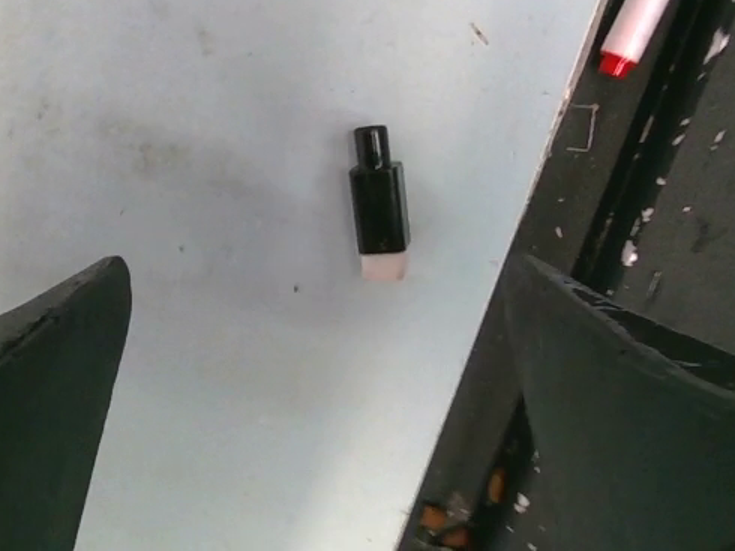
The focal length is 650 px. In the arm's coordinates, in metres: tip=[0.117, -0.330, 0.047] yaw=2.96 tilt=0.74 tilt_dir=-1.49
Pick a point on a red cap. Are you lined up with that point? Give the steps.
Red cap: at (612, 63)
Spot straight below the gripper: (347, 233)
Gap right in the picture ~ 0.067 m
Gap up in the picture ~ 0.048 m
Picture right, in the arm's axes = (cos(yaw), sin(yaw)) = (cos(2.96), sin(2.96)) = (-0.984, 0.181)
Picture up, in the arm's axes = (-sin(yaw), cos(yaw)) = (-0.181, -0.984)
Move = gap right * picture right + gap up * picture up = 0.067 * (-0.984, 0.181) + 0.048 * (-0.181, -0.984) = (-0.075, -0.035) m
Goal = tip + move = (0.117, -0.330) + (-0.075, -0.035) = (0.042, -0.365) m
Length of the move = sqrt((-0.075)**2 + (-0.035)**2) = 0.083 m
Lined up (within 0.02 m)? 0.083 >= 0.02, so no
